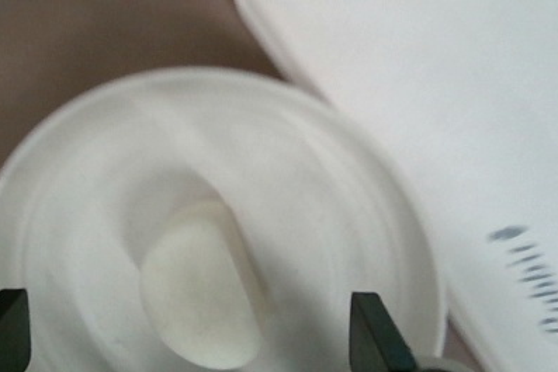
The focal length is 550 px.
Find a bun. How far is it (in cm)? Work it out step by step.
Location: (197, 289)
Opposite edges: (170, 217), (235, 368)
Apparent size = √((235 - 170)² + (368 - 217)²) = 164 px
Actual size ≈ 6.8 cm
Depth = focal length × actual size / apparent size = 550 × 6.8 / 164 = 22.8 cm
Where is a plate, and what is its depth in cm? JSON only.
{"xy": [51, 153], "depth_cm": 22.3}
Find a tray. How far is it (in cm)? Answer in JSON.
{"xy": [472, 58], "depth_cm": 22.8}
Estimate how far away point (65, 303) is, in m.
0.249
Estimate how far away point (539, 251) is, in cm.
25.1
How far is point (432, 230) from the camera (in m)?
0.226
